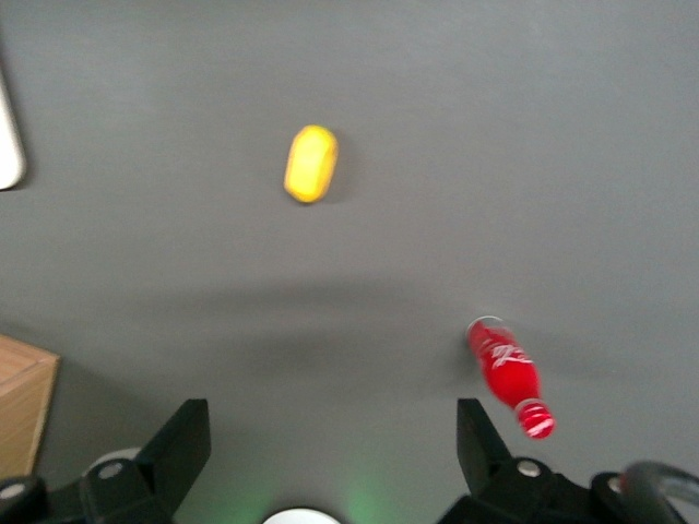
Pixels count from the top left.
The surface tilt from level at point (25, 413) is 90°.
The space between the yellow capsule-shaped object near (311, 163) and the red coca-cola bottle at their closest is 23.6 centimeters.
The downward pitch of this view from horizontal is 75°.
